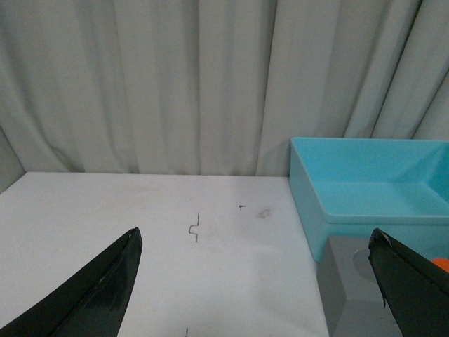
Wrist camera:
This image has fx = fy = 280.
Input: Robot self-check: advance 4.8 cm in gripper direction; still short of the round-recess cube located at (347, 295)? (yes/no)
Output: Yes
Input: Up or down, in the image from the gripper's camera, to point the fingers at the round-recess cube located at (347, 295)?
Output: Down
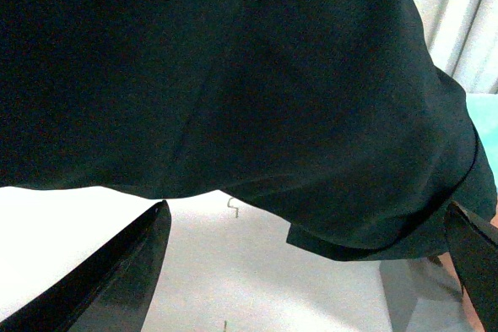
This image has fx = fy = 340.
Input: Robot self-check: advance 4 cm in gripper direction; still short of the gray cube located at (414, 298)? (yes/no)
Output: Yes
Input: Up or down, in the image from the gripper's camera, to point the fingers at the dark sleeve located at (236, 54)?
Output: Up
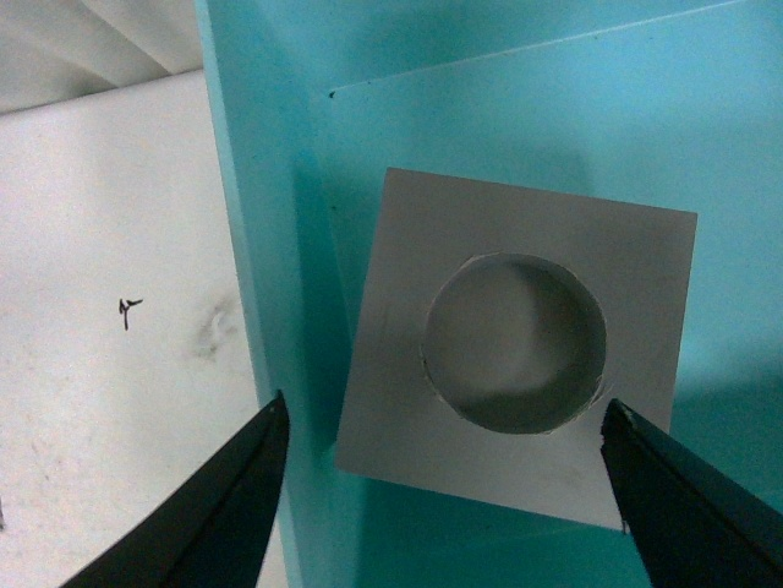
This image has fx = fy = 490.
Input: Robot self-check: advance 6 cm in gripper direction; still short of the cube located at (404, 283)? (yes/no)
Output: No
